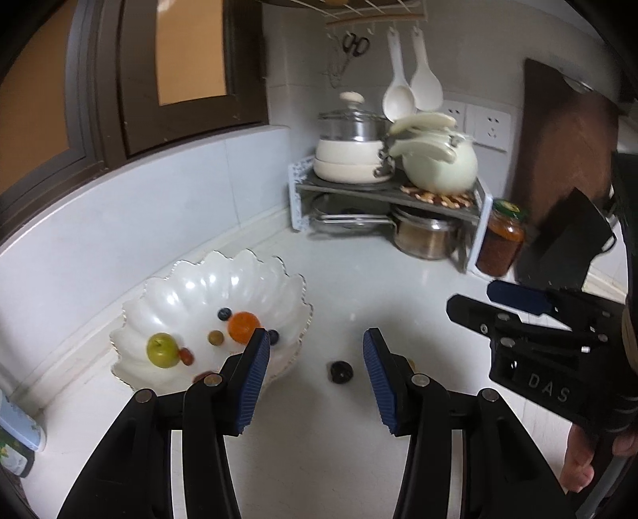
Query: Is the spot at [469, 172] further back in the scene than the spot at [454, 233]? Answer yes or no.
Result: no
Query: How far does the camera sit from the white counter at [359, 280]?
Result: ~42.9cm
Query: Report the point-to-point distance between the spot at [243, 208] and the white counter at [359, 280].
Result: ~28.1cm
Query: Which has the larger depth value, the spot at [131, 337] or the spot at [426, 104]?
Result: the spot at [426, 104]
Query: how far away is the spot at [441, 222] from the camera in this shot
Result: ~40.3cm
Query: Please tell me the depth of the spot at [243, 208] as seen from the camera.
Result: ~49.2cm
